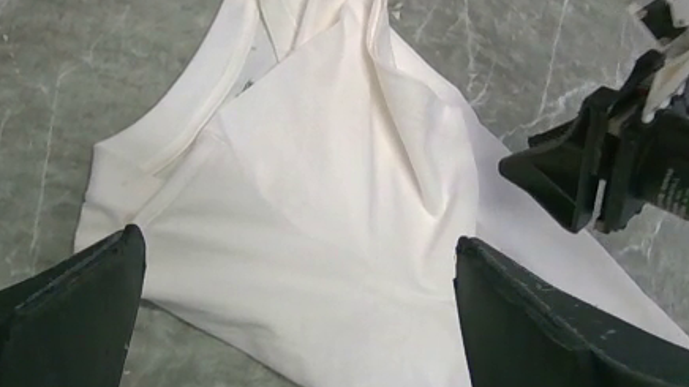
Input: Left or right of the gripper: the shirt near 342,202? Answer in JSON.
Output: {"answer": "right"}
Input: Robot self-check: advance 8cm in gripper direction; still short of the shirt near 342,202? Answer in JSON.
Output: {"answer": true}
